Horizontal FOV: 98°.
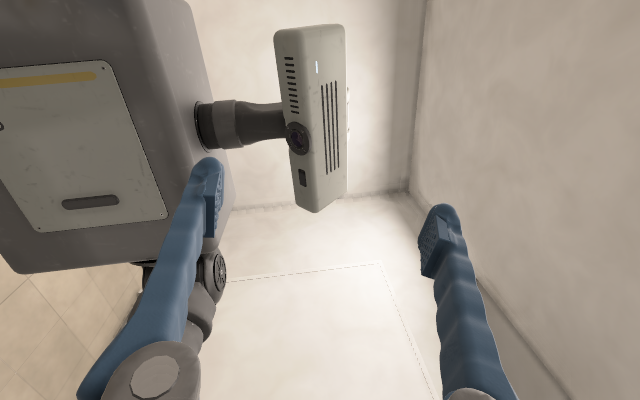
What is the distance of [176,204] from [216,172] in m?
0.229

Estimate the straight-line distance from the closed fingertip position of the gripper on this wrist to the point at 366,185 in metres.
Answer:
3.281

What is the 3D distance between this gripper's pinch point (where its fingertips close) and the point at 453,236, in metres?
0.074

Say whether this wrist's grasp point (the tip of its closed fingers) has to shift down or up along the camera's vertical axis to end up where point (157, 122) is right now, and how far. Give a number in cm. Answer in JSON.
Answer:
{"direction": "up", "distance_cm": 8.4}

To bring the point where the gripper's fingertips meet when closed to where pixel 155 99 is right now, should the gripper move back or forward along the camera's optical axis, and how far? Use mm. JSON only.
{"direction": "forward", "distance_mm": 114}

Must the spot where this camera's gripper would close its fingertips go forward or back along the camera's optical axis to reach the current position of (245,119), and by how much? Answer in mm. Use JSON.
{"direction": "forward", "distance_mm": 185}

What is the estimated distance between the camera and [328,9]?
8.158 feet

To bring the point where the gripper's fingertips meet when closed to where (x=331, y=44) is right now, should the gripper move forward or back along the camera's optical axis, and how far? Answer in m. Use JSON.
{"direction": "forward", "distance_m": 0.122}

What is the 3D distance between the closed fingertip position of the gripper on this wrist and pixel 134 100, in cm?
24.7

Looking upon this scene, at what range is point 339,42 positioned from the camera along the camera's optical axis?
1.006ft

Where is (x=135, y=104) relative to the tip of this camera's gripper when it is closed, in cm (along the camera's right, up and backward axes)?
(-19.4, 10.0, -11.4)

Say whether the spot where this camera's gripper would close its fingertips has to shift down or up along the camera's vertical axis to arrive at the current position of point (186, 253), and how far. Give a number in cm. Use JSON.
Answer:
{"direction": "down", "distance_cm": 1.7}

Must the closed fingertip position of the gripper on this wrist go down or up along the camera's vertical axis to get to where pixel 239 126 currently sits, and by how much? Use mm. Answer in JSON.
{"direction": "up", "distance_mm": 96}

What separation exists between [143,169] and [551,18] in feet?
6.149

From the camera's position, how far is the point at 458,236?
149 mm

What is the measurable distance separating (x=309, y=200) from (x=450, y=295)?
10.72 inches

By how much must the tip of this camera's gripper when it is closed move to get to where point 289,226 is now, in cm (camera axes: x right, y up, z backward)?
(-33.2, -28.3, -285.9)

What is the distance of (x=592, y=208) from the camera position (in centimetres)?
126.5

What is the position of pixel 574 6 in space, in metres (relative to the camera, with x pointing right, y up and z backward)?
(1.123, 0.853, -1.245)

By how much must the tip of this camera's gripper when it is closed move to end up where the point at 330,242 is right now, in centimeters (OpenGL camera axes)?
(9.9, -41.3, -257.5)
